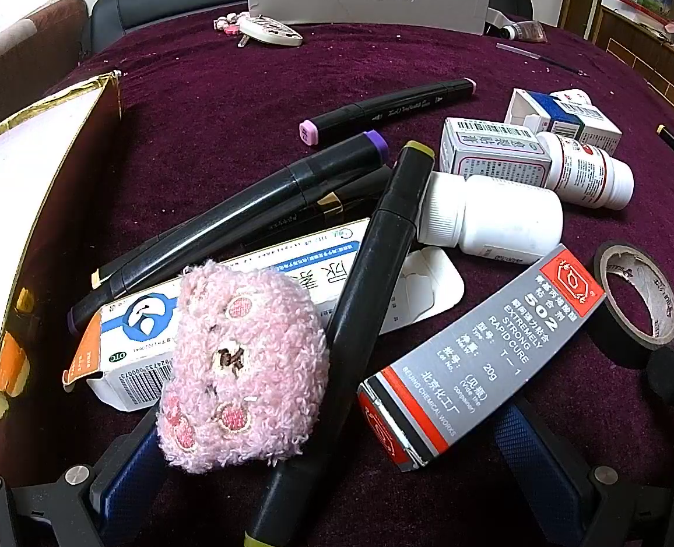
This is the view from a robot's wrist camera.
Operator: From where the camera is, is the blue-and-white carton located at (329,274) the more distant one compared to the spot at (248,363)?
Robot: Yes.
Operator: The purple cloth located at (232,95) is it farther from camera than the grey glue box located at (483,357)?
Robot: Yes.
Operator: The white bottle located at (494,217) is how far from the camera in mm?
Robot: Approx. 126 mm.
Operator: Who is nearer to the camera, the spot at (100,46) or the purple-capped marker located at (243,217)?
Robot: The purple-capped marker located at (243,217).
